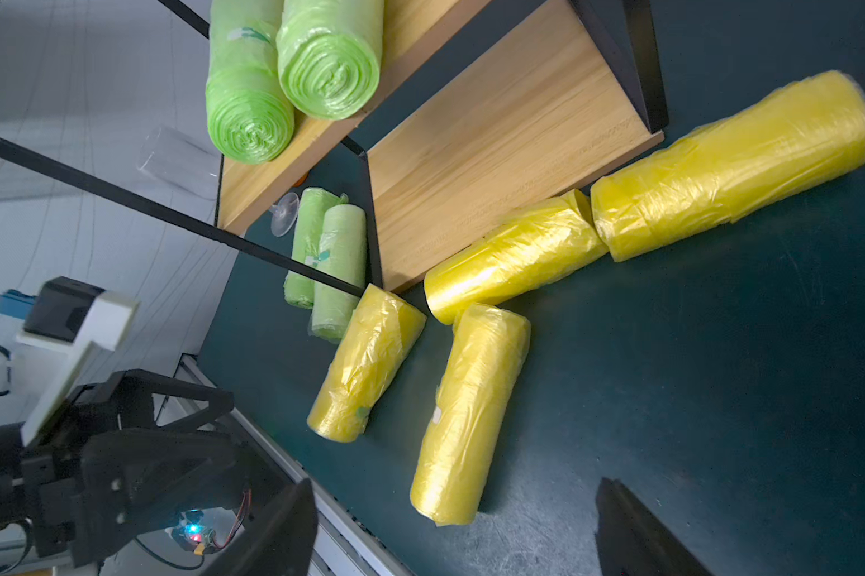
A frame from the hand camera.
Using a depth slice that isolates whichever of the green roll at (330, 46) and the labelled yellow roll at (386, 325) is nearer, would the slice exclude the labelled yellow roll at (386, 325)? yes
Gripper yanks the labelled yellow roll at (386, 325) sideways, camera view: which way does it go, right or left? right
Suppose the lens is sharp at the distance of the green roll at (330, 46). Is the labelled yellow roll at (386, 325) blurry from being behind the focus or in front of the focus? behind the focus
